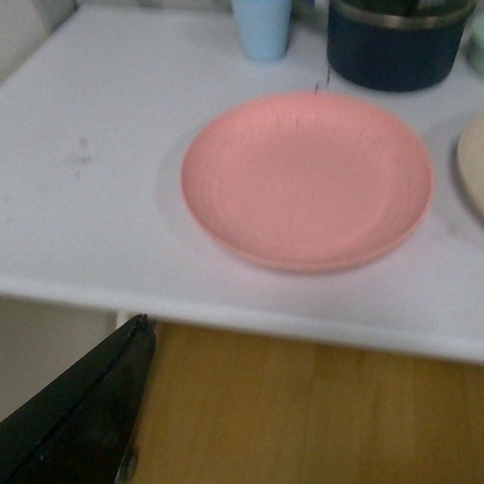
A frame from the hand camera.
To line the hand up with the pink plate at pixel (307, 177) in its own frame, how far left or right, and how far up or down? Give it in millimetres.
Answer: Move 16 mm to the right and 101 mm down.
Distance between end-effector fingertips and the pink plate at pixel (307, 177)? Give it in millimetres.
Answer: Something like 331 mm.
